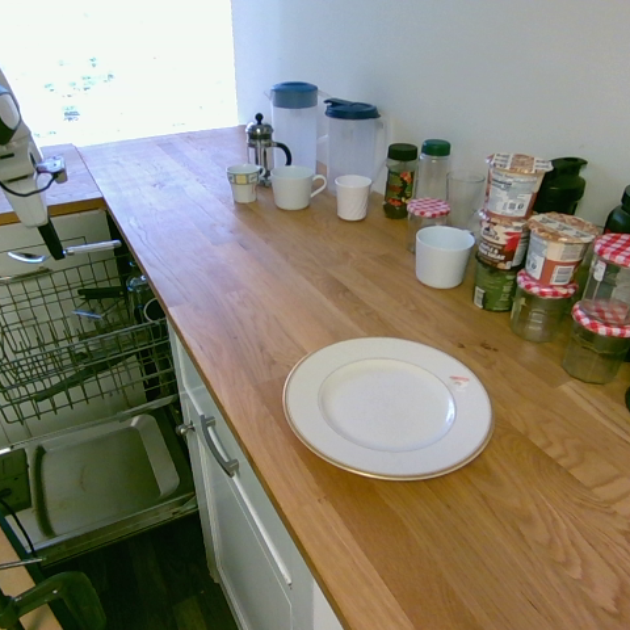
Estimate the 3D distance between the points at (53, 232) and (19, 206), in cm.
12.1
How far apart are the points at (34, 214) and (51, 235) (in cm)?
11.1
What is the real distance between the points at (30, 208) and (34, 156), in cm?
9.4
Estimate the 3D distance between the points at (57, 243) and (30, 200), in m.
0.143
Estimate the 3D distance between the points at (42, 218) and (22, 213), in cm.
2.9
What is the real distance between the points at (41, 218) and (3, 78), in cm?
21.9
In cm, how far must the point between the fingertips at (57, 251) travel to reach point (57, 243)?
2.5
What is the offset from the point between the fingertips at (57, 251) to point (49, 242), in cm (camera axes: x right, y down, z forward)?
-0.1, -1.4, -2.8
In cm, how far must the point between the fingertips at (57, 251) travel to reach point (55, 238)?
3.6
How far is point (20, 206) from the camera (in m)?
0.810
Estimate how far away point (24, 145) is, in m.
0.827
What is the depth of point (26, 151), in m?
0.821
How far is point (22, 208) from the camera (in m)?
0.813
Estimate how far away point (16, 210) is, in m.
0.811
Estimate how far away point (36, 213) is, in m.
0.823
